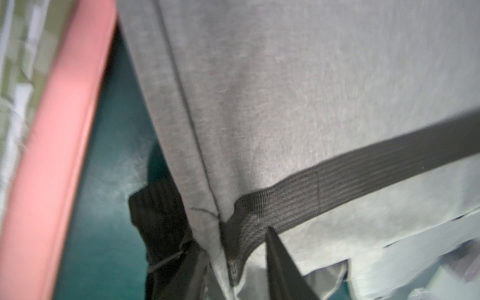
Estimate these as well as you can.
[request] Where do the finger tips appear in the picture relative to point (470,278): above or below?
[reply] above
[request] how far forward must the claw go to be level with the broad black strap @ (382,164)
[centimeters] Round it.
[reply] 5 cm
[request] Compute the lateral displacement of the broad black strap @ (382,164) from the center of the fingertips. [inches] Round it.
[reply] right: 4 in
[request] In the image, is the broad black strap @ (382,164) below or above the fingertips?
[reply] above
